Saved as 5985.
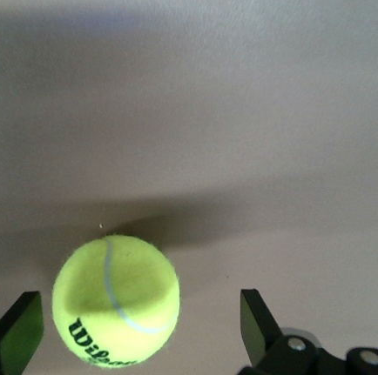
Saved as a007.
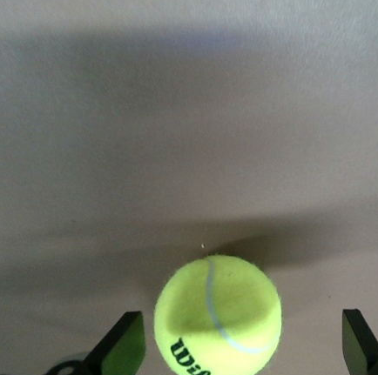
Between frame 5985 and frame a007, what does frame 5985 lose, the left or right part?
Left
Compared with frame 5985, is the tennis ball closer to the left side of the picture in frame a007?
No
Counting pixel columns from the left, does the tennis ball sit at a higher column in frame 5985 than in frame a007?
No
